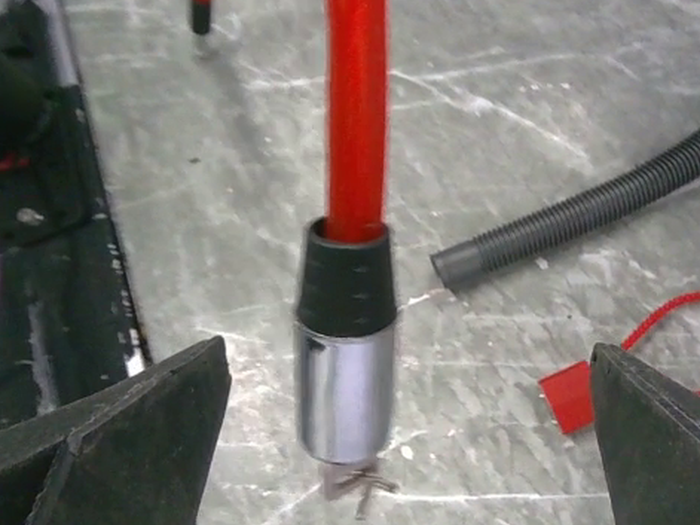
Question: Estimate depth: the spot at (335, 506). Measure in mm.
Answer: 382 mm

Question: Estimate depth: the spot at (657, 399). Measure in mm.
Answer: 100 mm

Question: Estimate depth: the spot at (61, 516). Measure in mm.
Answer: 88 mm

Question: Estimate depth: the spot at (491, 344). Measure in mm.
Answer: 389 mm

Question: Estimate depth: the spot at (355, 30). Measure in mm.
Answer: 119 mm

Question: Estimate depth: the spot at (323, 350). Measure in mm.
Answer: 139 mm

